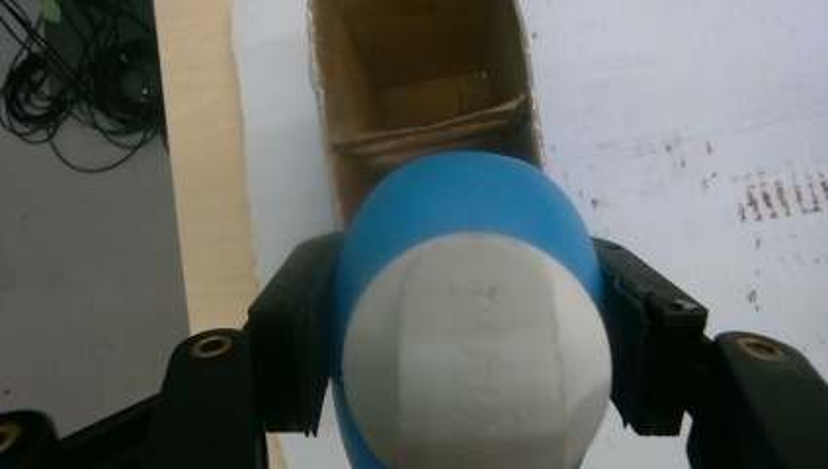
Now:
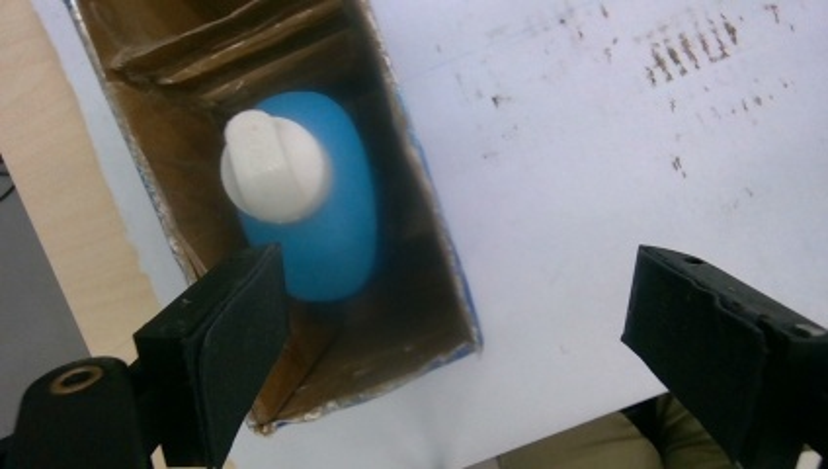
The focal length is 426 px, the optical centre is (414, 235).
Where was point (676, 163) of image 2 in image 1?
[752, 295]
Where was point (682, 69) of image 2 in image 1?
[773, 213]
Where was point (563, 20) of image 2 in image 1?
[669, 147]
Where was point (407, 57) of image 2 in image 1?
hidden
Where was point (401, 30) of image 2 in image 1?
hidden
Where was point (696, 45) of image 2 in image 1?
[790, 195]
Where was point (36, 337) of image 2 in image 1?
[103, 292]
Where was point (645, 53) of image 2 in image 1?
[740, 192]
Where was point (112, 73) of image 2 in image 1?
[333, 147]
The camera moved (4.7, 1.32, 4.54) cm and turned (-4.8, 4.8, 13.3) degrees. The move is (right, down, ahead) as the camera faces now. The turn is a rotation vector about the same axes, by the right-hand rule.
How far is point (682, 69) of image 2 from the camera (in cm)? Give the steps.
Same point in image 1: (773, 213)
Lens distortion: small
Corrected for the turn = (773, 213) rotated by (4.8, -4.8, -13.3) degrees = (703, 105)
Disparity in y = 105 - 69 = 36 px
Pixels from centre = 105 - 235 = -130 px
Depth = (focal length × move down - pixels from centre × move ahead) / disparity = (426 × 1.32 - (-130) × 4.54) / 36 = (562.32 - (-590.2)) / 36 = 1152.52 / 36 = 32.0 cm
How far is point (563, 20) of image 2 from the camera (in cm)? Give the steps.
Same point in image 1: (669, 147)
Lens distortion: small
Corrected for the turn = (669, 147) rotated by (4.8, -4.8, -13.3) degrees = (599, 62)
Disparity in y = 62 - 20 = 42 px
Pixels from centre = 62 - 235 = -173 px
Depth = (focal length × move down - pixels from centre × move ahead) / disparity = (426 × 1.32 - (-173) × 4.54) / 42 = (562.32 - (-785.42)) / 42 = 1347.74 / 42 = 32.1 cm
